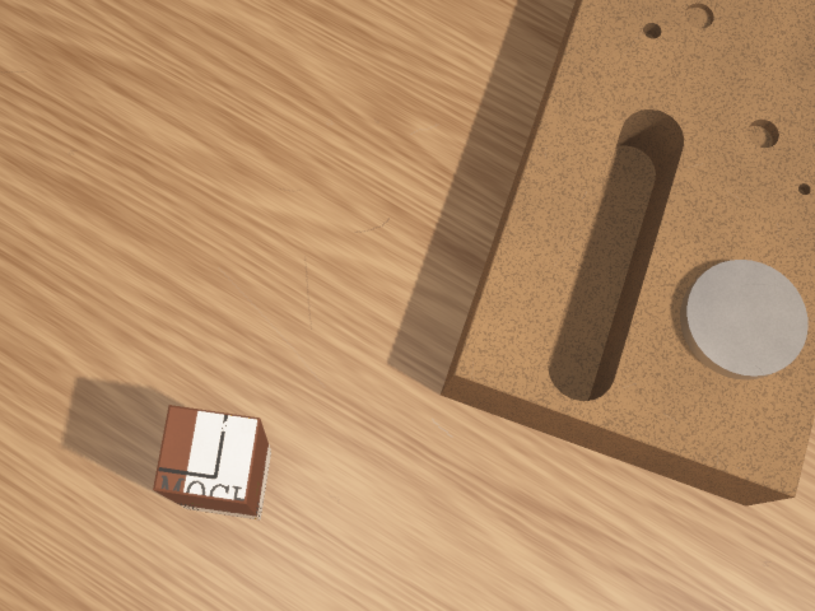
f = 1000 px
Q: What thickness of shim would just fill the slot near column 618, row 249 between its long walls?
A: Roughly 26 millimeters
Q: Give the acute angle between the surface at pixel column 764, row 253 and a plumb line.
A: Roughly 90°
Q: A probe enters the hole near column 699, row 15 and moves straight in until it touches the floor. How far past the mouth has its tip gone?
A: Roughly 3 millimeters
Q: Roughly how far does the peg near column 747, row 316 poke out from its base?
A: Roughly 8 millimeters
